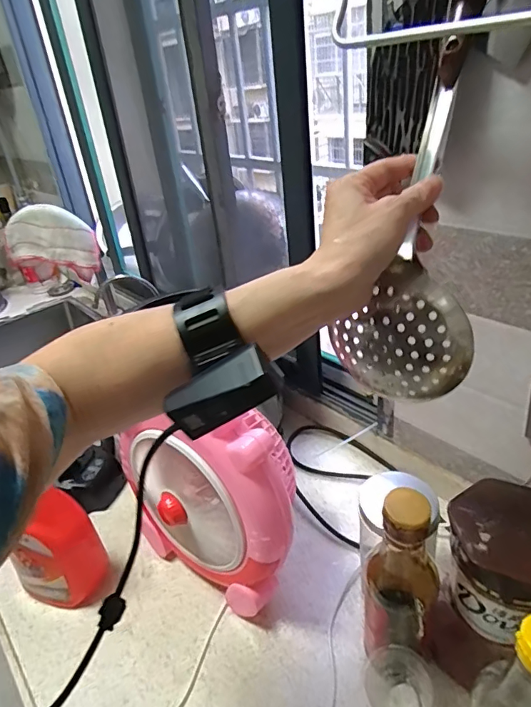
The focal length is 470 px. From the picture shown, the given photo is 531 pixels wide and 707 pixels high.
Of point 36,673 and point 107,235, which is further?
point 107,235

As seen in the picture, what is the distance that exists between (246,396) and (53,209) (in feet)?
3.106

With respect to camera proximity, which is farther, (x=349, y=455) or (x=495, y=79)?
(x=349, y=455)

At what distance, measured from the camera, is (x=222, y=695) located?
523mm

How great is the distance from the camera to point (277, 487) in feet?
1.599

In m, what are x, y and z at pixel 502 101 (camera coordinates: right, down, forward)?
(0.216, -0.230, 0.417)

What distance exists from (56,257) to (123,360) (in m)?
0.879

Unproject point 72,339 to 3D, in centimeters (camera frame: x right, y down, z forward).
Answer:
(-12.5, -0.9, 30.4)

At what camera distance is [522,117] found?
1.363ft

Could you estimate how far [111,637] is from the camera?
1.913 ft

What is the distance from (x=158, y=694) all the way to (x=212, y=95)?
81.4 centimetres

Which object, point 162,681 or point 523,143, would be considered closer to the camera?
point 523,143

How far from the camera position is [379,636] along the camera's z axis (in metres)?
0.484

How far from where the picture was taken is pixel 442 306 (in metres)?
0.356

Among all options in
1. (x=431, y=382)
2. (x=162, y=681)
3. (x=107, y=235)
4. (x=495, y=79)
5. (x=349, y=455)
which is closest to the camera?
(x=431, y=382)

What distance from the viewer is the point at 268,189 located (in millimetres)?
1173

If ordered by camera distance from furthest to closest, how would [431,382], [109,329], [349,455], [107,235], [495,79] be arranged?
[107,235]
[349,455]
[495,79]
[431,382]
[109,329]

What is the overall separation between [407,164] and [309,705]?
0.529 meters

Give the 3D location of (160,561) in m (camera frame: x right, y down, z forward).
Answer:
(-0.145, 0.284, 0.661)

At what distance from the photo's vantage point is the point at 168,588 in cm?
62.9

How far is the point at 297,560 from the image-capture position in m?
0.628

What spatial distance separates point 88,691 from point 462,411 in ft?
1.793

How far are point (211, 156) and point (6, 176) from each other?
1127 millimetres
